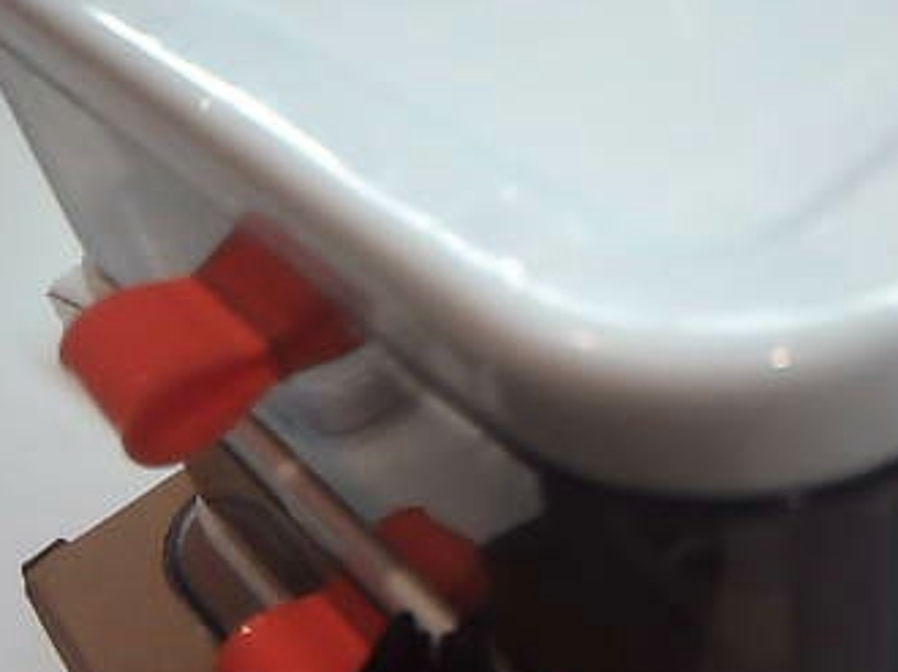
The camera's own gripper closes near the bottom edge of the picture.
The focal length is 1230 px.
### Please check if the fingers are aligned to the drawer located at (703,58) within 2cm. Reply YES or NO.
NO.

